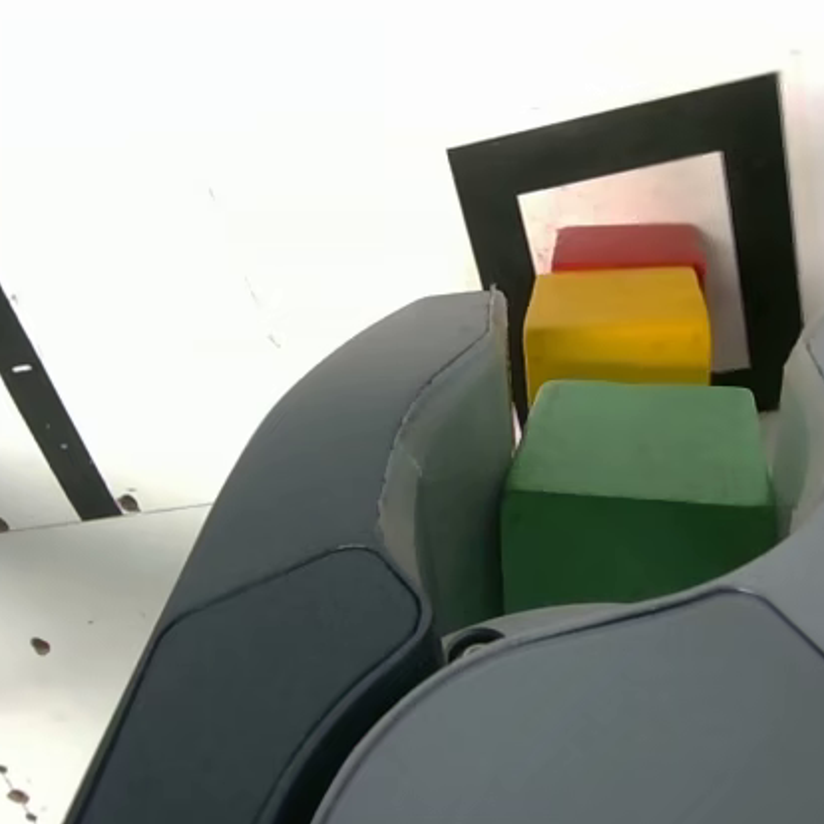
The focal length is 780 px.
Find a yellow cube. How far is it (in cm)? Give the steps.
Position in the image: (633, 325)
Edge pixels: (524, 339), (706, 320)
Size in pixels = sqrt((706 - 524)^2 + (339 - 320)^2) = 183 px
Physical size ≈ 4.0 cm
Distance = focal length * physical size / size in pixels = 780 * 4.0 / 183 = 17.0 cm
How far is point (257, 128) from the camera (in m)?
0.240
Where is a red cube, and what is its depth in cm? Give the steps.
Position in the image: (606, 245)
Edge pixels: (556, 241), (704, 256)
Size in pixels = sqrt((704 - 556)^2 + (256 - 241)^2) = 149 px
Physical size ≈ 4.3 cm
Distance = focal length * physical size / size in pixels = 780 * 4.3 / 149 = 22.5 cm
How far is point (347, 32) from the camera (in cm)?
22.5
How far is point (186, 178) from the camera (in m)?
0.250
